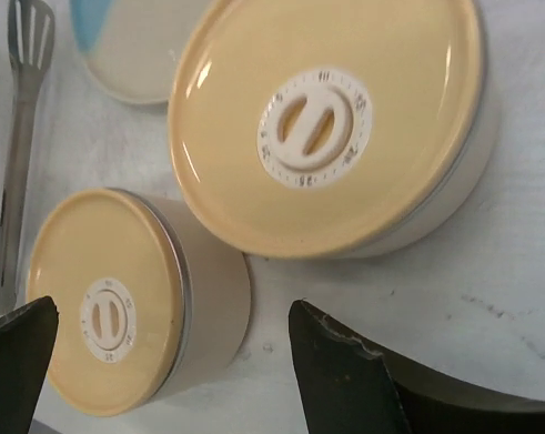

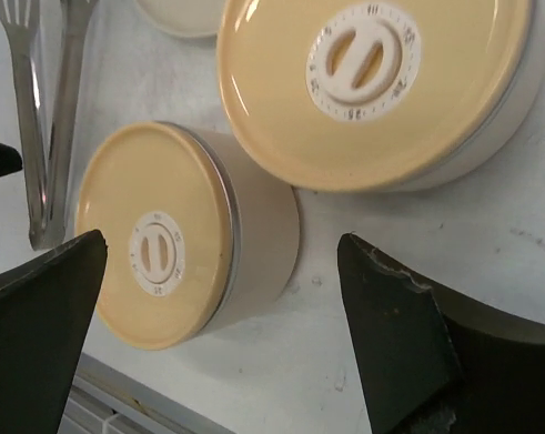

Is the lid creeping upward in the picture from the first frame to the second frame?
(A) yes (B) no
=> (A)
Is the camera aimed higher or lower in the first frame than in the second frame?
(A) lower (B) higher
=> (B)
